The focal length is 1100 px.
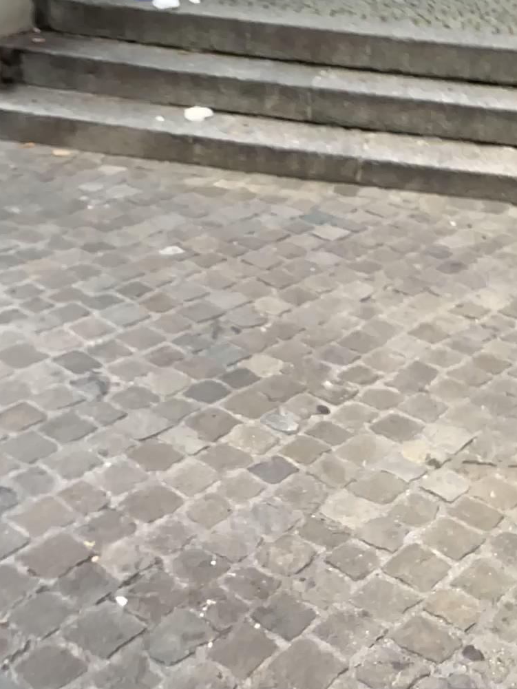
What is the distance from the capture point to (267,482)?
2167 mm

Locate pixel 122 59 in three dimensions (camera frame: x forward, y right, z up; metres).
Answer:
(4.18, -0.52, 1.10)

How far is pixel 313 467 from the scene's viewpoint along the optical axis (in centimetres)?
222

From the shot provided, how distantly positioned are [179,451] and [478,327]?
93 cm

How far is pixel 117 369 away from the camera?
8.26ft

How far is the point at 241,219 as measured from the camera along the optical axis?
3348 millimetres

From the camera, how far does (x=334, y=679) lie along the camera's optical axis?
1705mm

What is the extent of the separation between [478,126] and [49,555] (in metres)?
2.54

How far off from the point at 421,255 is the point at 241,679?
5.66 ft

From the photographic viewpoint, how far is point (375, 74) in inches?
160

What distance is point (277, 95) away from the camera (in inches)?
160

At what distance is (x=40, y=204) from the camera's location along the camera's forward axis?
3398 millimetres

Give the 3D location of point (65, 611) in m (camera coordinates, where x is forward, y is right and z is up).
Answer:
(1.81, -0.31, -0.43)

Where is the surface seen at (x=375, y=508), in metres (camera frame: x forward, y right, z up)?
(2.11, 0.22, -0.31)

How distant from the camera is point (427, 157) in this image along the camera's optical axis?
146 inches
